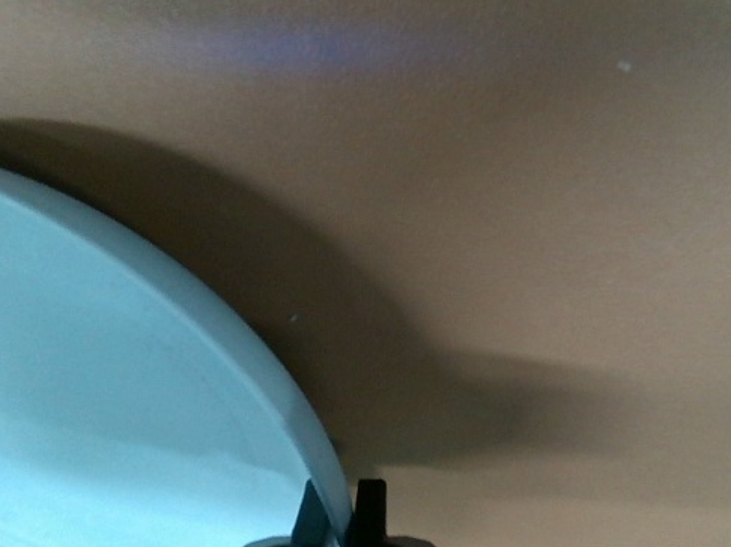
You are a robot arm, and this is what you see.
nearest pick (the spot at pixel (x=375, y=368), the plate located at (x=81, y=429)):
spot at pixel (x=375, y=368)
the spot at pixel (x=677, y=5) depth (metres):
0.093
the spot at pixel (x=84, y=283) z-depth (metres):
0.142
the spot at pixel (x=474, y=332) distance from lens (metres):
0.138
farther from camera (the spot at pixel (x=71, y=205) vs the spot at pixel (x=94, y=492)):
spot at pixel (x=94, y=492)
